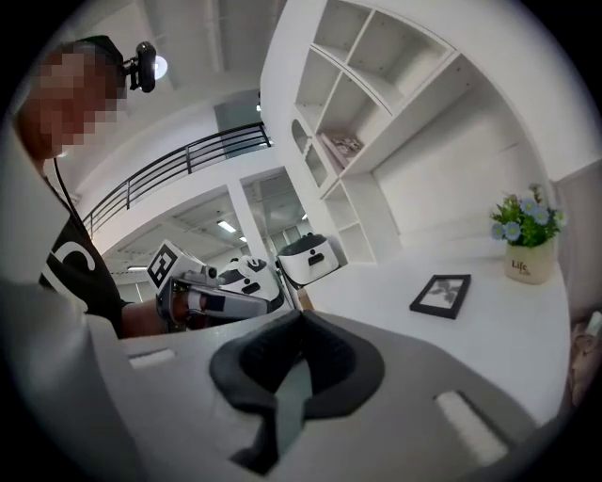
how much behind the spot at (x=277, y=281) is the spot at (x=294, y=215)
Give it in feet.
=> 9.8 ft.
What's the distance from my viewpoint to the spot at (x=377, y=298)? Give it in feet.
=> 1.4 ft.
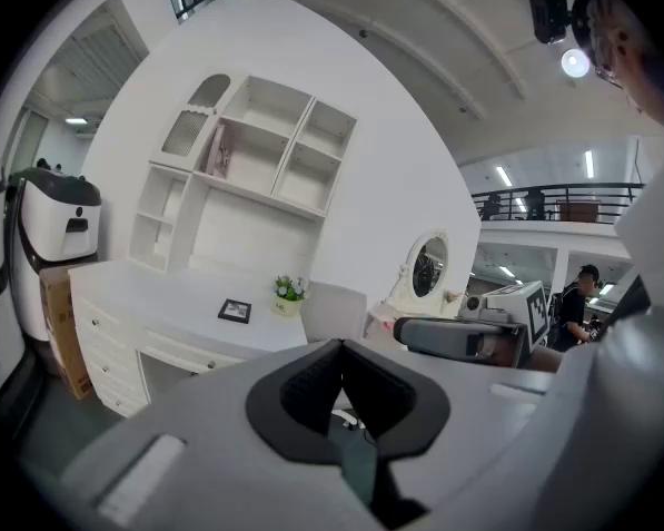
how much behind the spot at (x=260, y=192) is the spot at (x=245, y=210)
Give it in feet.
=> 0.7 ft.
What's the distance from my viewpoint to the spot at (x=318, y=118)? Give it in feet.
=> 2.9 ft.
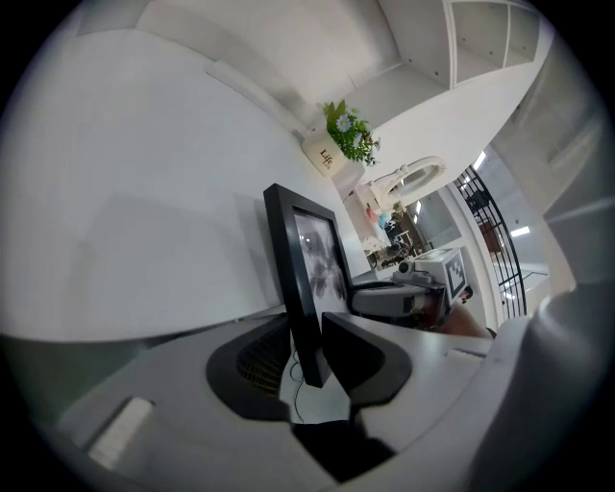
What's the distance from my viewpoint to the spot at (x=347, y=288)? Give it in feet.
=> 0.6 ft.
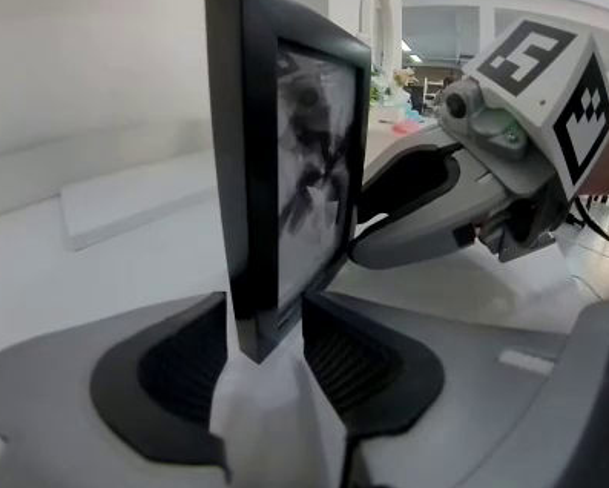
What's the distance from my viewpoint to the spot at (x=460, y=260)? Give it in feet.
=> 0.7 ft.
